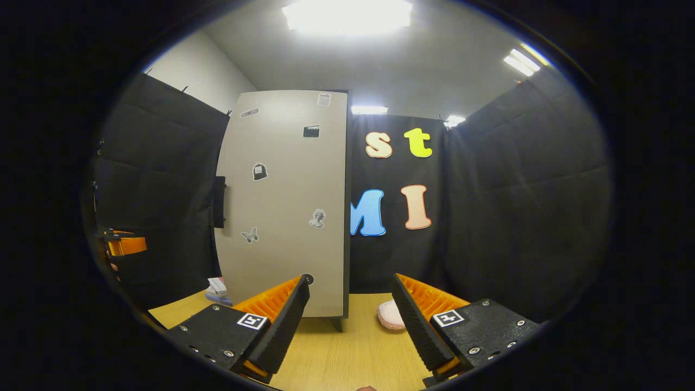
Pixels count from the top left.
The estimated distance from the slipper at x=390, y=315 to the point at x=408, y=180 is eighty-six centimetres.
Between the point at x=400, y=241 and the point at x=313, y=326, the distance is seventy centimetres.
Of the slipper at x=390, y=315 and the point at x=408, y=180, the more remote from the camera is the point at x=408, y=180.
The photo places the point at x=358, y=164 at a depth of one hundred ten centimetres.
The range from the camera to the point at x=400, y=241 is ninety-six centimetres.
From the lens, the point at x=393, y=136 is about one hundred fifteen centimetres away.
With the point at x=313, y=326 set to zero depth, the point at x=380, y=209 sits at fifty-six centimetres.
